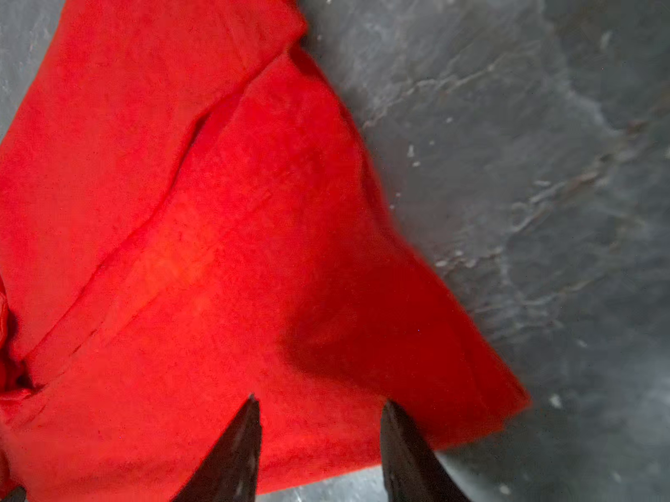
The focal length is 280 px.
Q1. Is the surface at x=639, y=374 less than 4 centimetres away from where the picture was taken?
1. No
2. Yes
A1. 1

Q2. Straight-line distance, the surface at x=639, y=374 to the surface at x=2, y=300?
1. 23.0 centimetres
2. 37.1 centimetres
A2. 2

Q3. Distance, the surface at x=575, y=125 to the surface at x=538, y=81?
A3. 1.3 centimetres

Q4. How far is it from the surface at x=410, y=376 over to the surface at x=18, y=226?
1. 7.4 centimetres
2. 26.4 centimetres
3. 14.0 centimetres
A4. 2

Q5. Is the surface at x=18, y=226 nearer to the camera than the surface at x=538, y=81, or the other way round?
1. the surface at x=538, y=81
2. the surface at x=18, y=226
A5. 1

